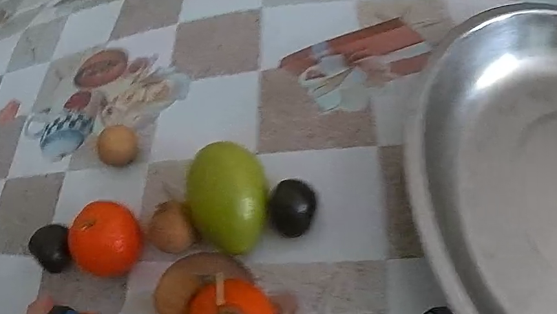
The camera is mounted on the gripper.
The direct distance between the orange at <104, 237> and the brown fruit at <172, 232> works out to thirty-four millimetres.
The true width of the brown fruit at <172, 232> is twenty-four millimetres.
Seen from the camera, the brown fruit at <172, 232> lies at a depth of one hundred eighty-eight millimetres.
